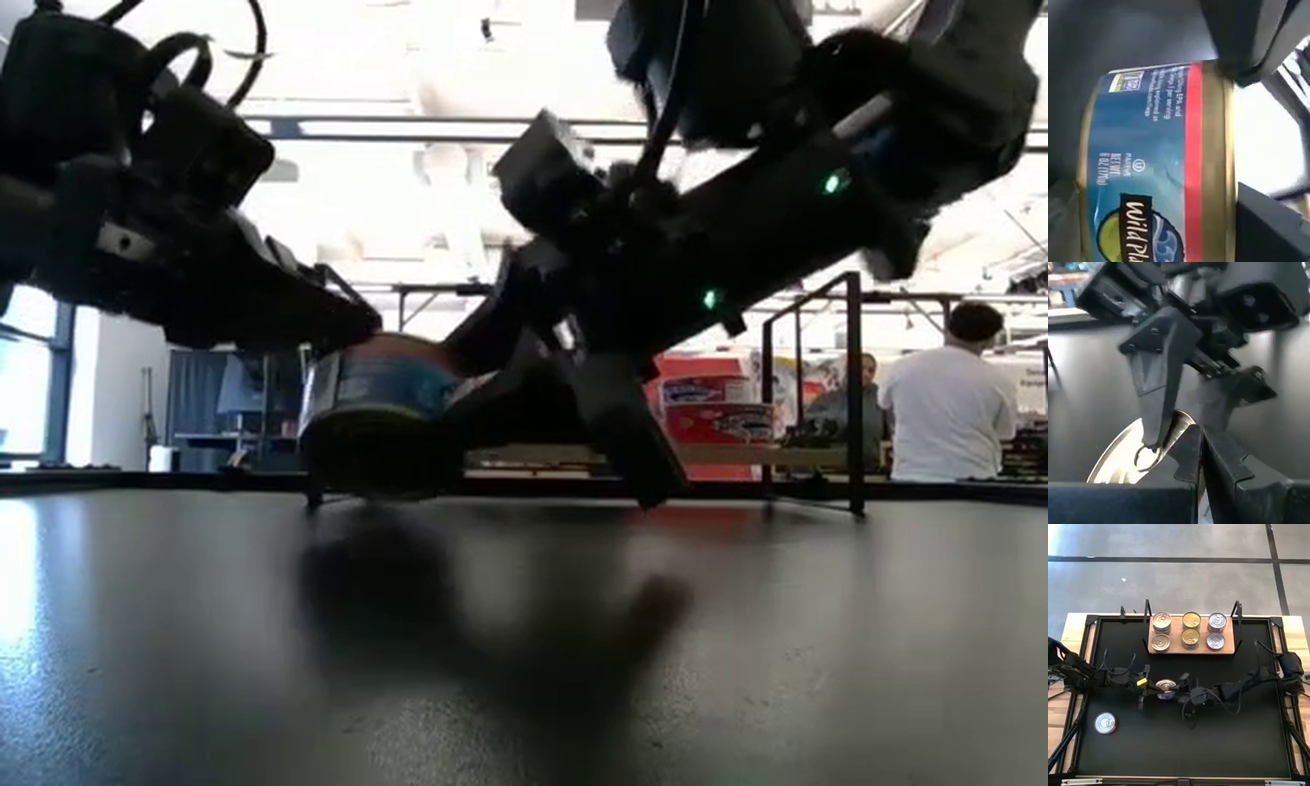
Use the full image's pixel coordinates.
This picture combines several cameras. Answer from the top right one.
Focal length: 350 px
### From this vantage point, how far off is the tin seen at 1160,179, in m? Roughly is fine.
0.09 meters or so.

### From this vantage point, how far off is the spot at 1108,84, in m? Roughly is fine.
About 0.11 meters.

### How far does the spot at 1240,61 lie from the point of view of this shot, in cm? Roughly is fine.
I'd estimate 10 centimeters.

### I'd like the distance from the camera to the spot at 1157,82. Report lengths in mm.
That's 103 millimeters.

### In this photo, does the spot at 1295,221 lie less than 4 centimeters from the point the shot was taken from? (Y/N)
N

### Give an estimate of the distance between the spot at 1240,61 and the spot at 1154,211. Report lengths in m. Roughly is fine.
Around 0.05 meters, point to point.

